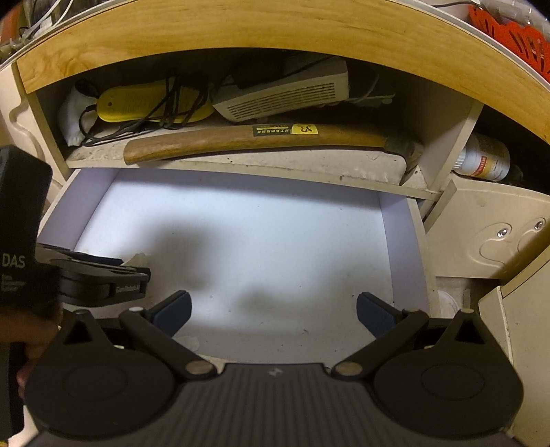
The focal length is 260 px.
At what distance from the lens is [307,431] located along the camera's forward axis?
3.7 centimetres

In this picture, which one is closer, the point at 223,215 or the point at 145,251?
the point at 145,251

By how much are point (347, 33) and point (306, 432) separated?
0.619ft

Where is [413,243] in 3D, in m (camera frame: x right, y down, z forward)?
(0.140, 0.010, 0.231)

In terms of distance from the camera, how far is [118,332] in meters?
0.07

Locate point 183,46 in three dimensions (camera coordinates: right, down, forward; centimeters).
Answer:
(-6.4, -13.2, 13.6)

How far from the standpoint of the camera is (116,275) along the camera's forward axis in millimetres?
149

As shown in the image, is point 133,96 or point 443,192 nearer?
point 443,192

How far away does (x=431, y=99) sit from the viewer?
0.21 meters

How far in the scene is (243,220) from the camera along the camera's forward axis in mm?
313

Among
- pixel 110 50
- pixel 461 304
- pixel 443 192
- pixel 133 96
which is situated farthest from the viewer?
pixel 461 304

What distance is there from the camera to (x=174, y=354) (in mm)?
61

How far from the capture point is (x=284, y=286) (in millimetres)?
265

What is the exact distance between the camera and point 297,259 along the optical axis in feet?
0.93

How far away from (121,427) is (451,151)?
0.28 metres

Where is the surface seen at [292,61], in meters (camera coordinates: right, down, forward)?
(0.020, -0.190, 0.236)

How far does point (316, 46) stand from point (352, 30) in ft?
0.09

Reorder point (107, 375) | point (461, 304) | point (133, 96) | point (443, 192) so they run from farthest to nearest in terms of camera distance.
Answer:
point (461, 304), point (133, 96), point (443, 192), point (107, 375)

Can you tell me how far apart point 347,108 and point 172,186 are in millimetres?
258

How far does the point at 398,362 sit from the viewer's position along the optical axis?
0.178 ft

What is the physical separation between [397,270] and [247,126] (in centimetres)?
22.1

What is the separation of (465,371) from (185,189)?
0.35m

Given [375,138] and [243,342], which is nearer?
[243,342]
